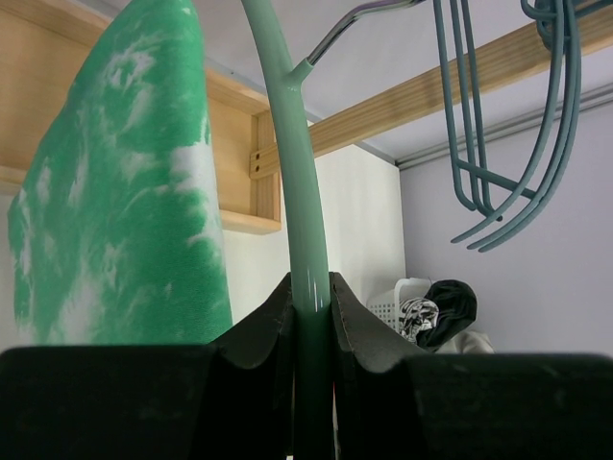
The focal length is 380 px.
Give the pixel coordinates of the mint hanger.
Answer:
(292, 144)

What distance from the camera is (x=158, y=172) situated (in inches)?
7.02

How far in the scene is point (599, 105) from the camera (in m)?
0.767

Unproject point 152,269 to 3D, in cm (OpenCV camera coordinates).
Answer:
(-6.9, 1.8, 16.9)

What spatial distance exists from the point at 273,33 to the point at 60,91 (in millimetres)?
469

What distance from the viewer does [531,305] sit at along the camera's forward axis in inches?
31.57

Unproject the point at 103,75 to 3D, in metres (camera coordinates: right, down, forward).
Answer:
(-0.117, -0.089, 0.216)

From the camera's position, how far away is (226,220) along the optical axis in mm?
558

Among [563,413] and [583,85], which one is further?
[583,85]

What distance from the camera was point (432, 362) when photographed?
33 millimetres

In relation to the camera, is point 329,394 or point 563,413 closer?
point 563,413

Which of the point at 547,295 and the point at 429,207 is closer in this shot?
the point at 547,295

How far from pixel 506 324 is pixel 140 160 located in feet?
2.865

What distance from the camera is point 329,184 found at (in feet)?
2.672

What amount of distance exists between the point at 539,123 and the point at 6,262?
98.9 cm

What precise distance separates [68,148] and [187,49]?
101 millimetres

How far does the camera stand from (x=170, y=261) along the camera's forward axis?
16.8cm

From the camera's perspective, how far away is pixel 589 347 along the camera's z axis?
722 millimetres
